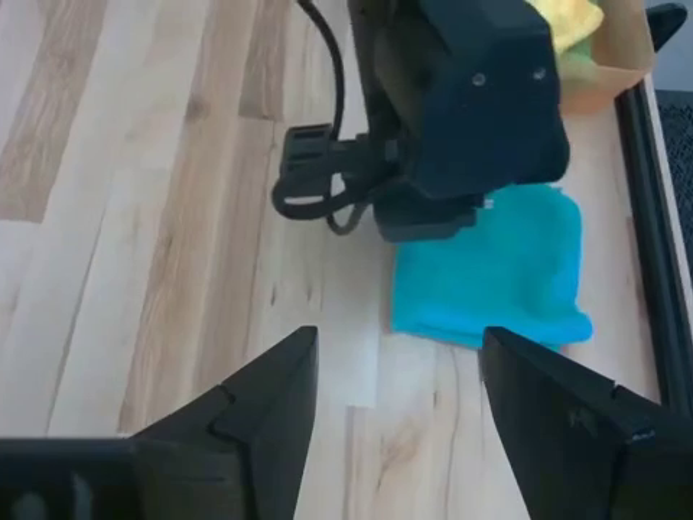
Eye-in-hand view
1. For someone facing the lens head-on, which arm, left or right, would have to reach across their body to touch the teal microfiber towel located at [491, 276]?
Right.
2. Gust hitting the yellow towel located at [568, 31] on its centre-facing side: would it move left or right in the photo?
Right.
